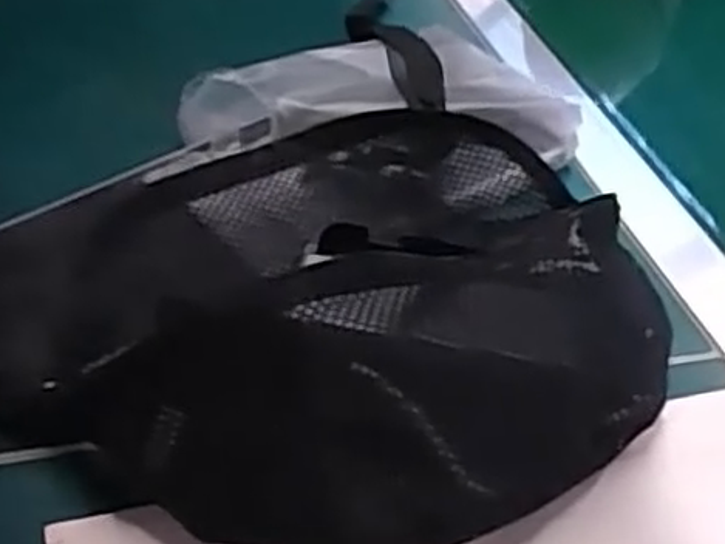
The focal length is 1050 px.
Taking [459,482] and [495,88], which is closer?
[459,482]

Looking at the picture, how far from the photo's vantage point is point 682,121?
911mm

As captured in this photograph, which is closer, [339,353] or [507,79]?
[339,353]

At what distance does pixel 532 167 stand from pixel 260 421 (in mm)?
237

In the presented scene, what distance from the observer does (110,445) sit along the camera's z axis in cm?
42.0

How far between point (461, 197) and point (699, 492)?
209mm

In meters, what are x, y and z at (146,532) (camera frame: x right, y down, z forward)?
(-0.083, 0.100, 0.394)

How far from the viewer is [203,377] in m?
0.387

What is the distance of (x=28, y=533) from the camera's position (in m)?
0.394

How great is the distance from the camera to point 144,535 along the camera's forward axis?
1.291 feet

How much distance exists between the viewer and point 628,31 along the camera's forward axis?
0.915 meters

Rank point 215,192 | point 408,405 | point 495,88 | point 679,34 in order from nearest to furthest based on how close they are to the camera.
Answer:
point 408,405 → point 215,192 → point 495,88 → point 679,34

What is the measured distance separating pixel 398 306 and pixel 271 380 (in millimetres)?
59

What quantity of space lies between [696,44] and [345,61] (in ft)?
1.257

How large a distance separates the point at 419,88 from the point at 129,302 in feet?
0.834

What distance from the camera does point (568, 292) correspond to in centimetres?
44.0

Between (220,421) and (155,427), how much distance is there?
26mm

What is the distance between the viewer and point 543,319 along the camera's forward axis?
1.391 ft

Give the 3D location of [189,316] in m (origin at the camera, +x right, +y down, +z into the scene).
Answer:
(-0.064, 0.016, 0.380)

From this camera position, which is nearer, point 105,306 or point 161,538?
point 161,538

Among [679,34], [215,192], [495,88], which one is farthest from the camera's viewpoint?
[679,34]

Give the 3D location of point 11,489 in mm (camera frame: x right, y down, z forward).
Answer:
(-141, 87, 410)

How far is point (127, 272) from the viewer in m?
0.452
